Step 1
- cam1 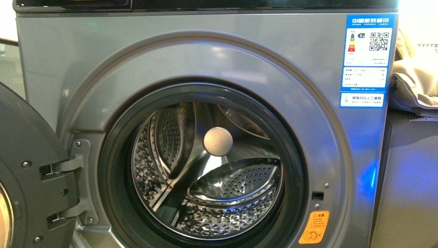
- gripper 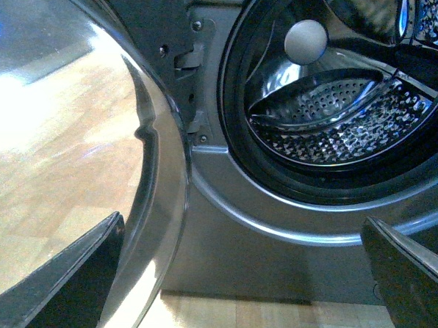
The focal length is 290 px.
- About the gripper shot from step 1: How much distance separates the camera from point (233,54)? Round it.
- Seen from the camera, point (233,54) lies at a depth of 35 centimeters.
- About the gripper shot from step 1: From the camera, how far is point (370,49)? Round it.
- Point (370,49) appears at a camera distance of 78 centimeters.
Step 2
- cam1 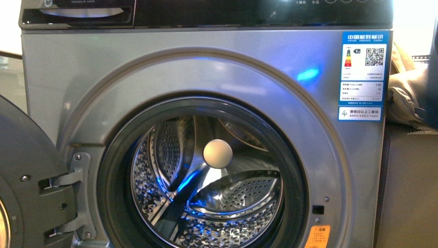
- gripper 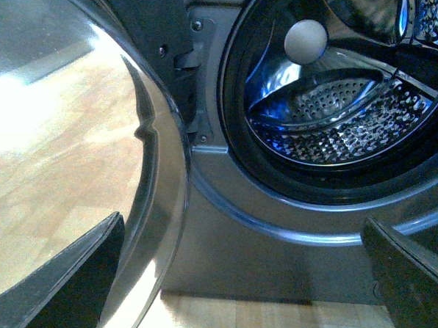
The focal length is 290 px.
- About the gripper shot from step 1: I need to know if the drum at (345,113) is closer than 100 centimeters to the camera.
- Yep.
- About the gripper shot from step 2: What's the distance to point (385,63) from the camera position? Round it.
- Measured from the camera, point (385,63) is 73 centimeters away.
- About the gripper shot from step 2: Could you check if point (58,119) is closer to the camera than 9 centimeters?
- Nope.
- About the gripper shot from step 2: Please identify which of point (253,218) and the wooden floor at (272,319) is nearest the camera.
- Of point (253,218) and the wooden floor at (272,319), the shallower in depth is point (253,218).
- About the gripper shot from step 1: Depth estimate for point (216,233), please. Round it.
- The camera sees point (216,233) at a depth of 52 centimeters.
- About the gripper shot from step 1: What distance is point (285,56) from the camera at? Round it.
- Point (285,56) has a depth from the camera of 81 centimeters.
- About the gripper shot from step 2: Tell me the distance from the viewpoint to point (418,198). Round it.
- Point (418,198) lies at roughly 46 centimeters from the camera.
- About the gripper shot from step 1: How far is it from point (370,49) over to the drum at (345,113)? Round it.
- The real-world distance between point (370,49) and the drum at (345,113) is approximately 19 centimeters.
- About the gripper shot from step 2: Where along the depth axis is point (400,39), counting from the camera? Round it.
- By my estimate, point (400,39) is 68 centimeters from the camera.
